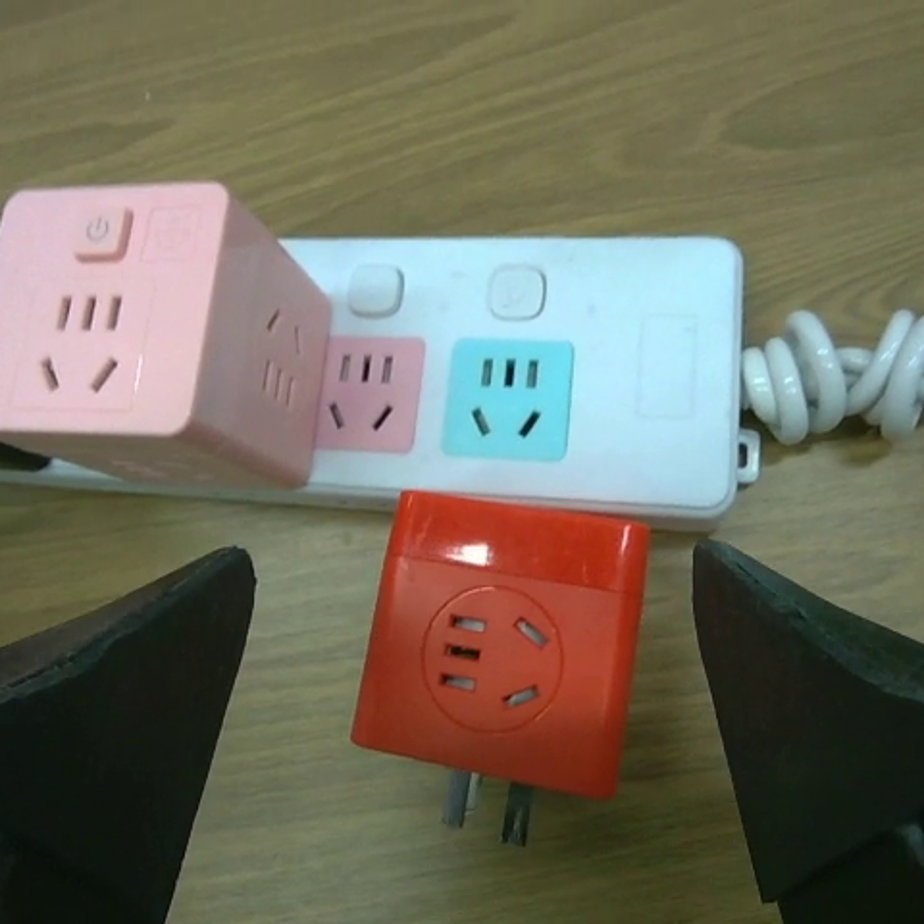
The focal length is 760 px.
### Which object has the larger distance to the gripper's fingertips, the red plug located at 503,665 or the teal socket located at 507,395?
The teal socket.

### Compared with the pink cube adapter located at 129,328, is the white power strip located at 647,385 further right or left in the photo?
Right.

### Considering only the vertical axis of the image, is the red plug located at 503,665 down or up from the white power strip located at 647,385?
Down.

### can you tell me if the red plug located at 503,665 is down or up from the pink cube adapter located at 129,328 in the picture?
Down.

